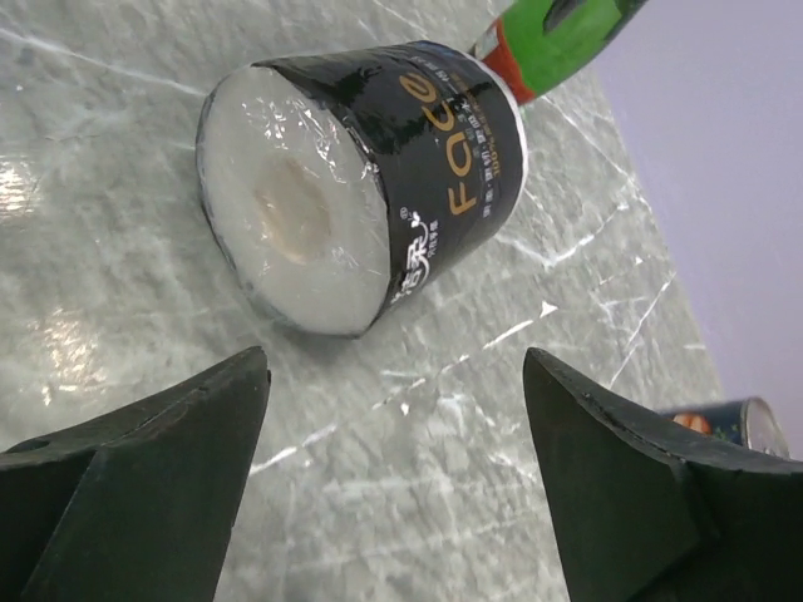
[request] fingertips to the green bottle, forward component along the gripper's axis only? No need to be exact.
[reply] ~27 centimeters
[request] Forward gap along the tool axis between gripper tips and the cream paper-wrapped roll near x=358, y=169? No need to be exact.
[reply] ~4 centimeters
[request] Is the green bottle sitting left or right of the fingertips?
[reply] right
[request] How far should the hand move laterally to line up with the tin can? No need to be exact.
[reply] right 19 centimeters
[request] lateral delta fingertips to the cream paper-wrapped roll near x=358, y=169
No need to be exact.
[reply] left 1 centimeter
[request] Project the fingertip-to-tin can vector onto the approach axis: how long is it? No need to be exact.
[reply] ~4 centimeters
